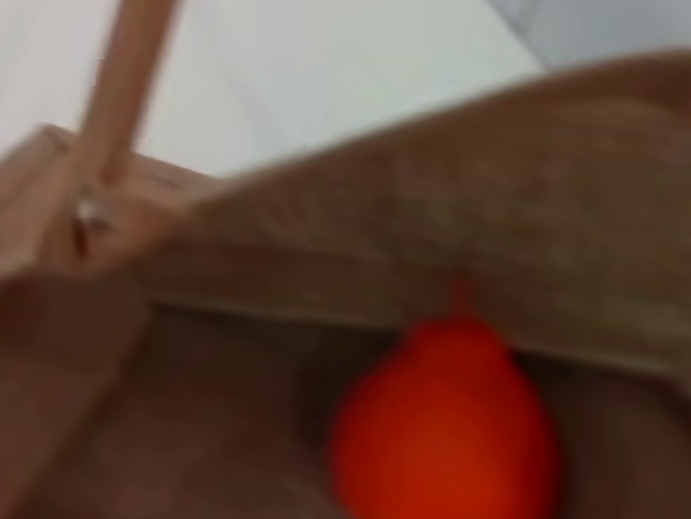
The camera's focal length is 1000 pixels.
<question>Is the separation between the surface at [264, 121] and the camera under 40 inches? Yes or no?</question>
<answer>yes</answer>
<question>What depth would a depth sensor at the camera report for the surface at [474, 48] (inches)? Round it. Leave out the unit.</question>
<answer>23</answer>
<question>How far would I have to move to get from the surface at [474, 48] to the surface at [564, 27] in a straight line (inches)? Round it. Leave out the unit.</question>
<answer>2</answer>
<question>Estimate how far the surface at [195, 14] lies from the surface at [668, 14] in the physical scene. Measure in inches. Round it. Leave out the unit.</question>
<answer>10</answer>
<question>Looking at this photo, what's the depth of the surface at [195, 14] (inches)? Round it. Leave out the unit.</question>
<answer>21</answer>
